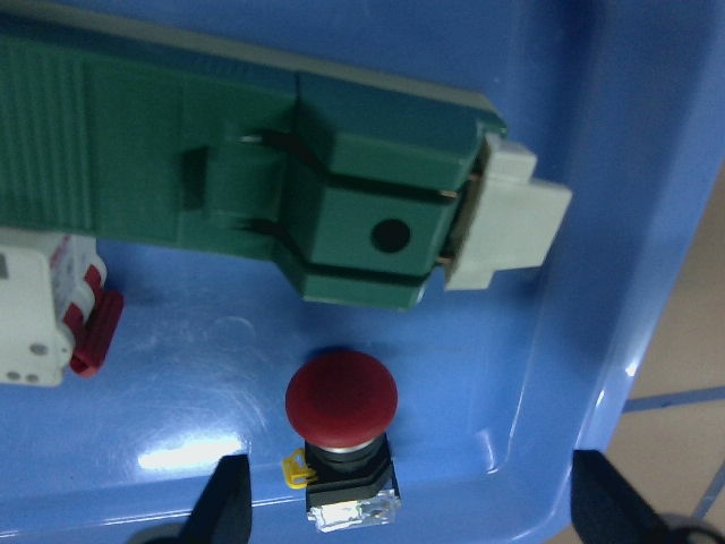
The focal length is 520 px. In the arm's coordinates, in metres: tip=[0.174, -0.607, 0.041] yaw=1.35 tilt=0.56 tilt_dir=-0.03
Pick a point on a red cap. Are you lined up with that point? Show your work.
Red cap: pixel (343, 393)
Spot straight below the gripper: (395, 411)
Offset right in the picture ≈ -0.017 m
Offset up in the picture ≈ 0.005 m
Picture right, in the arm's axes = (cos(yaw), sin(yaw)) = (cos(1.35), sin(1.35)) = (0.219, 0.976)
Picture up, in the arm's axes = (-sin(yaw), cos(yaw)) = (-0.976, 0.219)
Move = offset right × picture right + offset up × picture up = -0.017 × (0.219, 0.976) + 0.005 × (-0.976, 0.219) = (-0.009, -0.015) m
New position = tip + move = (0.174, -0.607) + (-0.009, -0.015) = (0.165, -0.622) m
Distance to move = √((-0.009)² + (-0.015)²) = 0.017 m
Lined up (within 0.02 m)? 0.017 < 0.02, so yes
